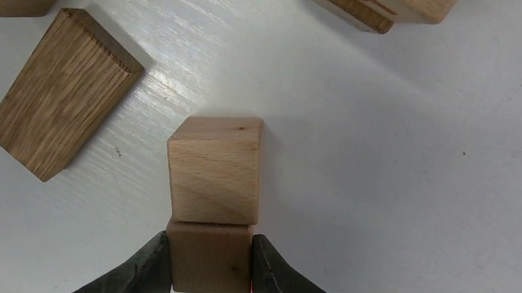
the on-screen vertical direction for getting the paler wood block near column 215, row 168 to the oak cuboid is up
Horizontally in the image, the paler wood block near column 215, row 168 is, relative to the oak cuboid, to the right.
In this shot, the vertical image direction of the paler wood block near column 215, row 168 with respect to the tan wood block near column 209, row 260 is up.
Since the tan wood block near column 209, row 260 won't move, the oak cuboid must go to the right in the image to meet it.
